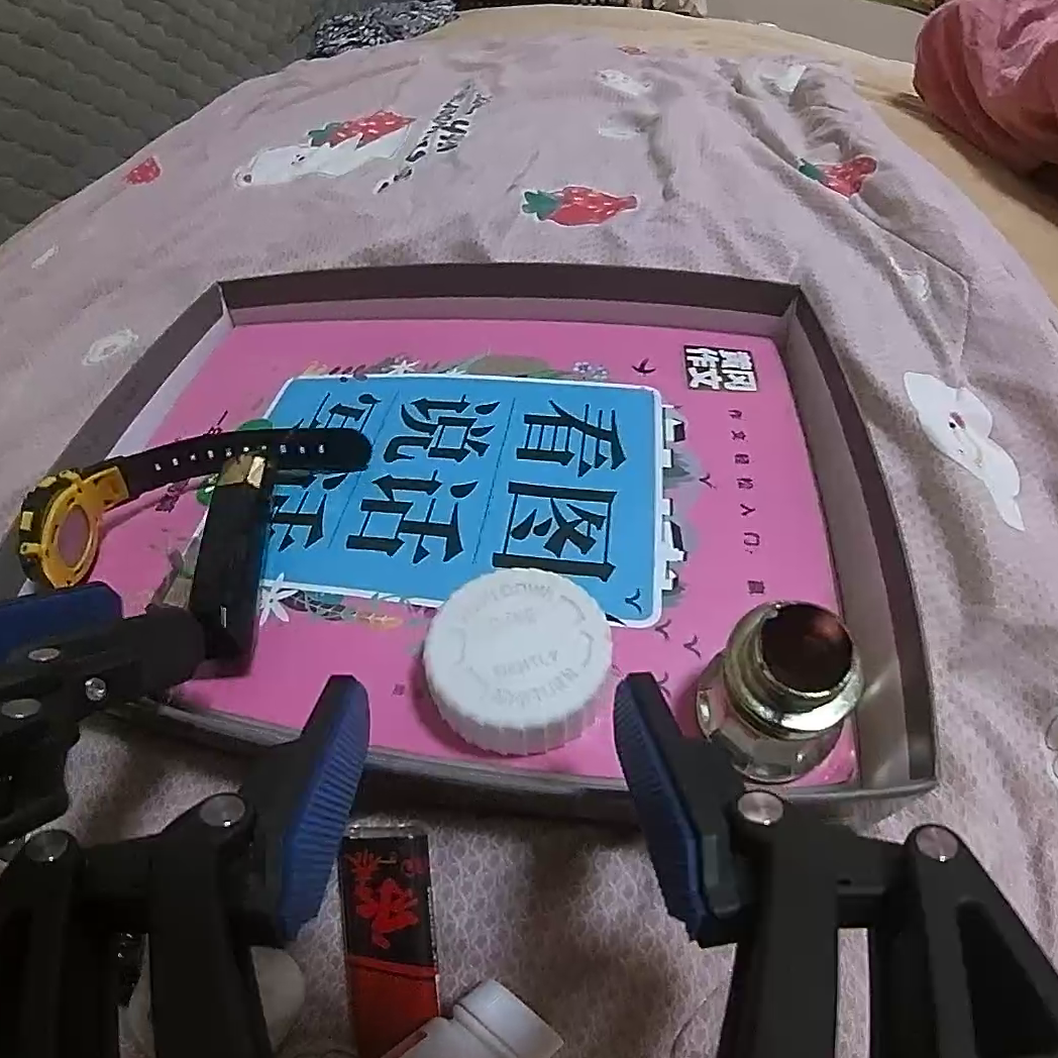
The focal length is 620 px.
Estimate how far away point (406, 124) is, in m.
0.475
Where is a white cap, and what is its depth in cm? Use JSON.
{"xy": [521, 646], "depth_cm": 15.6}
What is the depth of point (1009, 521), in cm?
18.5
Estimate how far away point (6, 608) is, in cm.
12.4
